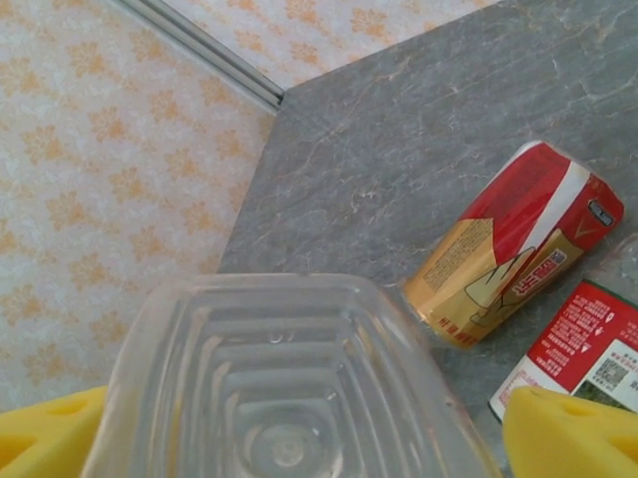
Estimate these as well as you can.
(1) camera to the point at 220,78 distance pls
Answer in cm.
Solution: 78.1
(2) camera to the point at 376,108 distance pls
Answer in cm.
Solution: 55.4
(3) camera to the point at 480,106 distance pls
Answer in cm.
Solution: 42.7
